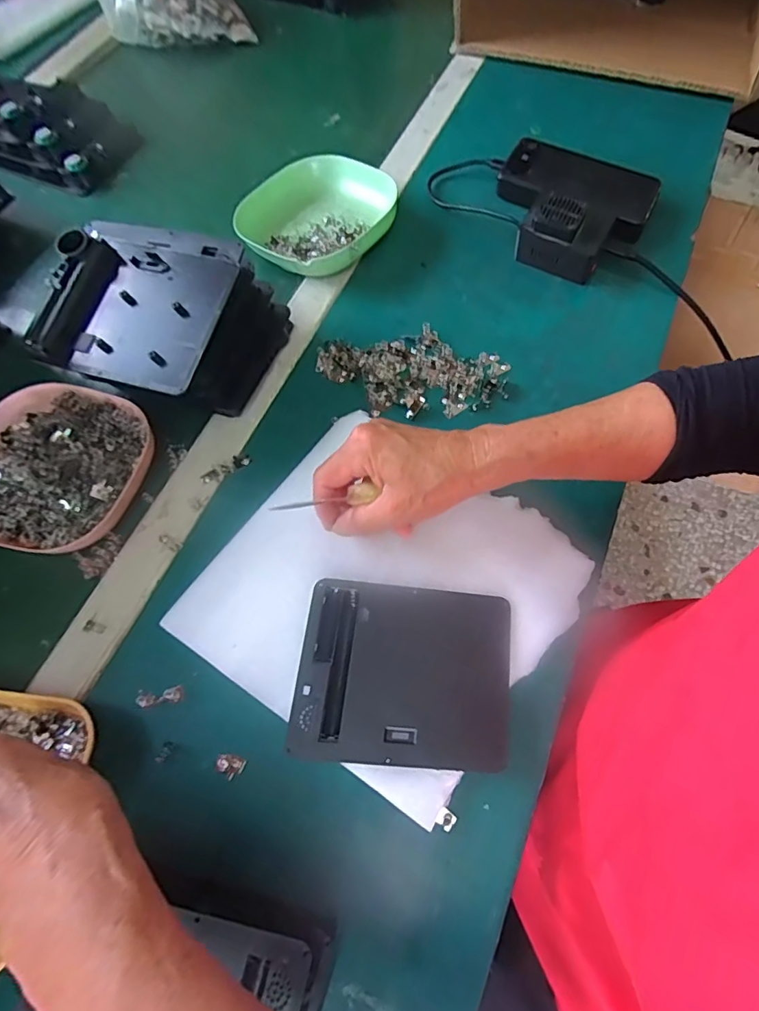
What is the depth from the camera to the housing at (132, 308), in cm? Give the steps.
Edge pixels: (57, 246), (225, 306)
Real span across the line of sight ~ 12.9 cm
Apparent span = sqrt((225 - 57)**2 + (306 - 246)**2) = 178 px
Focal length ~ 500 px
Depth = focal length * real span / apparent span = 500 * 12.9 / 178 = 36.2 cm
